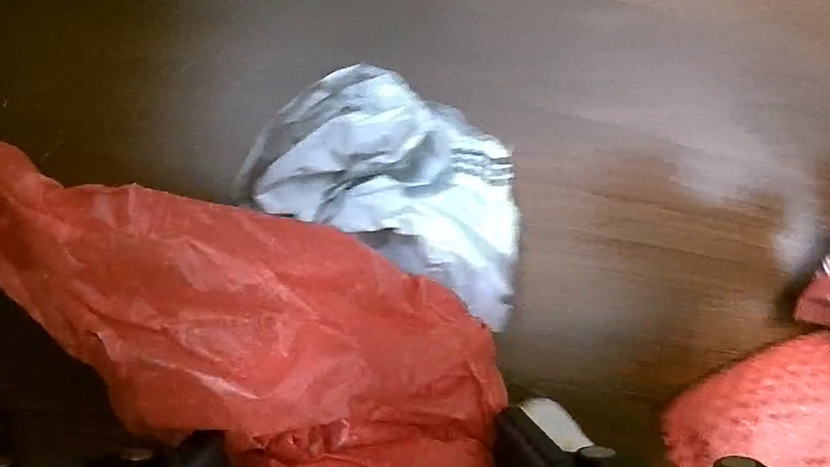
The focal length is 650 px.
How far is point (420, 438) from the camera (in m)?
0.12
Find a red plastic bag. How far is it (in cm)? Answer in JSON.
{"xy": [352, 384], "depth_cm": 12.0}
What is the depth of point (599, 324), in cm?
23.8
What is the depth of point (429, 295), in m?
0.13
